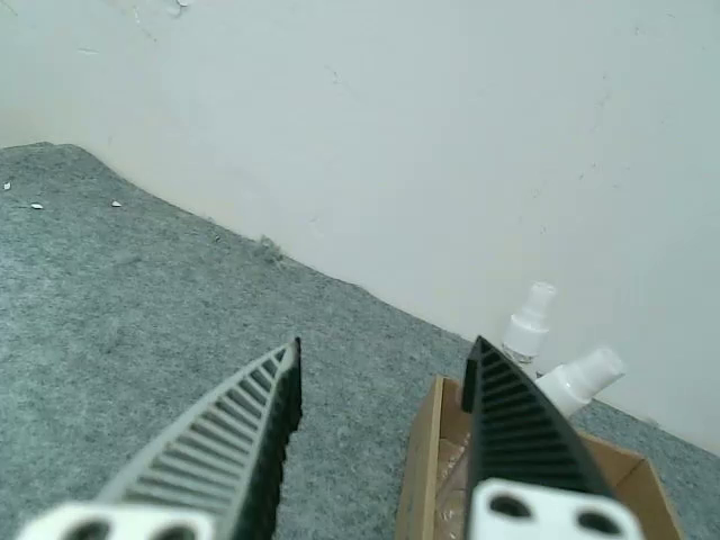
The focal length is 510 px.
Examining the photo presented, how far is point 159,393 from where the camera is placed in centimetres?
38.4

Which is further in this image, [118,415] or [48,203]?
[48,203]

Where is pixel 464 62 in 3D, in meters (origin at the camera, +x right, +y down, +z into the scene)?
(0.097, -0.191, 0.462)

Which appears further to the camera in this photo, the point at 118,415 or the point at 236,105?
the point at 236,105

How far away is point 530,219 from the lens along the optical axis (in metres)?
0.505

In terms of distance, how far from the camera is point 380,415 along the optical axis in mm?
441

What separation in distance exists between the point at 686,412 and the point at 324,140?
0.478 metres

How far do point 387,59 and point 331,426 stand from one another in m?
0.339

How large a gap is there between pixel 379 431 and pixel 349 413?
2.9 cm

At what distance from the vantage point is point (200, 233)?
22.95 inches

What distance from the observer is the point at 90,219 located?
0.535 meters

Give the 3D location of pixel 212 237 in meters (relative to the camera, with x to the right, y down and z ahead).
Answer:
(-0.167, -0.040, 0.583)

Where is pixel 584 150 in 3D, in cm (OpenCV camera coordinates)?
(20.5, -11.1, 46.1)

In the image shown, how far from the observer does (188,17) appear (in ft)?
1.731

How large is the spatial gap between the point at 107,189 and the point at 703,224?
61.7cm

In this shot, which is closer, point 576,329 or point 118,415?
point 118,415

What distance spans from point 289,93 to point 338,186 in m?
0.107

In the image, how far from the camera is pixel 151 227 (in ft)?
1.836

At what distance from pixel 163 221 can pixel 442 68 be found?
345mm

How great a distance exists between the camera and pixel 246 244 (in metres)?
0.590

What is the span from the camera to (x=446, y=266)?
21.92 inches
